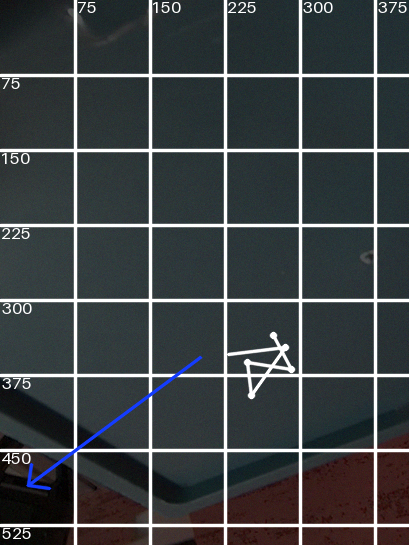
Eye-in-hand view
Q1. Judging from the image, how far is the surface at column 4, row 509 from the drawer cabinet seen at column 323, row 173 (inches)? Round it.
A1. Approx. 13 inches

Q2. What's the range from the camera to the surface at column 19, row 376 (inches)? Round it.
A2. Approx. 6 inches

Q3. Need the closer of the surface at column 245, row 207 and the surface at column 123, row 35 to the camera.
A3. The surface at column 123, row 35

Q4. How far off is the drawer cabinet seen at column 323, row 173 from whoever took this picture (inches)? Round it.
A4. Approx. 4 inches

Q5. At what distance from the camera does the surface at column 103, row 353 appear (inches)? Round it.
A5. Approx. 6 inches

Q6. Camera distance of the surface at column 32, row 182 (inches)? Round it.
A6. Approx. 4 inches

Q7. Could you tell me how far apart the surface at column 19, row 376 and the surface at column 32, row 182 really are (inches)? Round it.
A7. Approx. 3 inches

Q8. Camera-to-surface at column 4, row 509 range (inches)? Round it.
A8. Approx. 14 inches

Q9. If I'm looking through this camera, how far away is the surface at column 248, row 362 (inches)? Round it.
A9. Approx. 6 inches

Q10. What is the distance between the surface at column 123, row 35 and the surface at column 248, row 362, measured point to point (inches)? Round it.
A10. Approx. 4 inches

